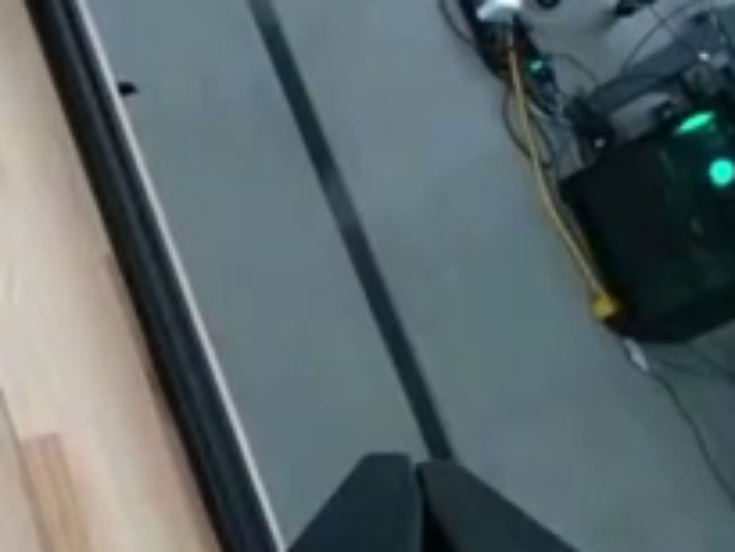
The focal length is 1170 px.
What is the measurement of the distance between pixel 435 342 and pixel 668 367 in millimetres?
993

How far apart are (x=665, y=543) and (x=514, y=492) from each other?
1.864 feet

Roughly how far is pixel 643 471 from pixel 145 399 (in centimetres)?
239.5

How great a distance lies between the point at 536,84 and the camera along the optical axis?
3.270m

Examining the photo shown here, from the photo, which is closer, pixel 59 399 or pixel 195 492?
pixel 59 399

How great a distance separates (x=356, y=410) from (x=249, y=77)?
70.1 centimetres

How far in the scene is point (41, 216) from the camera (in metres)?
0.589

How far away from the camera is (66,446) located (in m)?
0.544

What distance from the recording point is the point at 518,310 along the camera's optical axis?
2703 millimetres

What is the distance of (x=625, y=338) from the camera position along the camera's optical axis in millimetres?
3053

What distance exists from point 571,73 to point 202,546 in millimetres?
3068

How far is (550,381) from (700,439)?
67.4cm

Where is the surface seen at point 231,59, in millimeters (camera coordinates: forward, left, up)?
(2288, 270, 424)

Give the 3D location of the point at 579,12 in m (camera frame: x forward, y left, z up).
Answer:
(3.682, -0.652, 0.817)

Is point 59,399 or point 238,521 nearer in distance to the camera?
point 59,399

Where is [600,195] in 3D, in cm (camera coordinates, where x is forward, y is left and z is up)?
(308.6, -60.4, 20.9)

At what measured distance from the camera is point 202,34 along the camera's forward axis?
7.417 ft

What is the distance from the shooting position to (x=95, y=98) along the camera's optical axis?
635 millimetres

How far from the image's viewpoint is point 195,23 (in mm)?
2258

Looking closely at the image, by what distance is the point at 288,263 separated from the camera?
2.153 metres
